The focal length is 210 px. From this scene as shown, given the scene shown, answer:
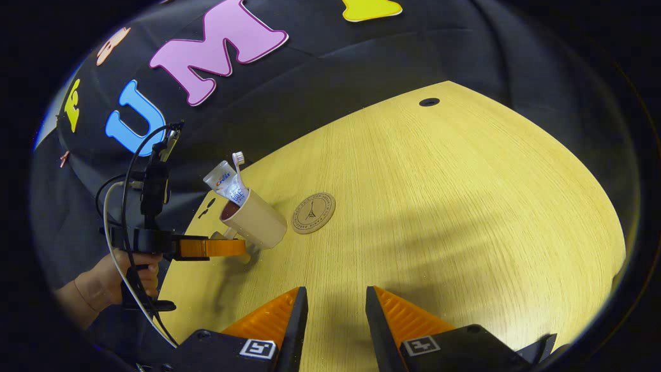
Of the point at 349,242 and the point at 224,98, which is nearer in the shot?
the point at 349,242

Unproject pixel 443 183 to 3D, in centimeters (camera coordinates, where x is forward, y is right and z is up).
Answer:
(24.4, 14.9, 0.6)

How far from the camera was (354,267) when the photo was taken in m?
0.223

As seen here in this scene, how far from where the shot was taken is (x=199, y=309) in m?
0.299

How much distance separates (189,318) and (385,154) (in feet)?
1.928

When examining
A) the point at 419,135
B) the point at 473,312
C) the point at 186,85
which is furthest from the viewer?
the point at 186,85

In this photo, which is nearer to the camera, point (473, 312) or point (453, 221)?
point (473, 312)

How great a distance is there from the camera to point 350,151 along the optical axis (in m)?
0.431

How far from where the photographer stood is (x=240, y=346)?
56mm

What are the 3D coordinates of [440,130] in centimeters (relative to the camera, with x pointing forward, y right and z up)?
(32.7, 20.1, 11.9)

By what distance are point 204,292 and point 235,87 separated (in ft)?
2.014

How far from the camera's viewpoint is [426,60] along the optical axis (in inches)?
17.43

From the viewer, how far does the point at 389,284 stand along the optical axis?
0.603ft

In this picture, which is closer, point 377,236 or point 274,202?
point 377,236

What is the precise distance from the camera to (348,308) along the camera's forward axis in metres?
0.184

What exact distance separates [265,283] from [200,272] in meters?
0.266

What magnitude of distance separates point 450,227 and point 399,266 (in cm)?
7.5

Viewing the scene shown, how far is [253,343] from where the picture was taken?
6.1 centimetres

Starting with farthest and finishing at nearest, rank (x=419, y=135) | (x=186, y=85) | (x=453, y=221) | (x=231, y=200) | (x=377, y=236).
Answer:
(x=186, y=85), (x=419, y=135), (x=231, y=200), (x=377, y=236), (x=453, y=221)

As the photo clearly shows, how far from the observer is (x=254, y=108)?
22.04 inches

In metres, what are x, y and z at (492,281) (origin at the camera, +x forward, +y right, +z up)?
(0.125, 0.151, -0.094)

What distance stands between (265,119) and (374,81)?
0.356 metres

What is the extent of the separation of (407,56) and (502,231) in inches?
21.64
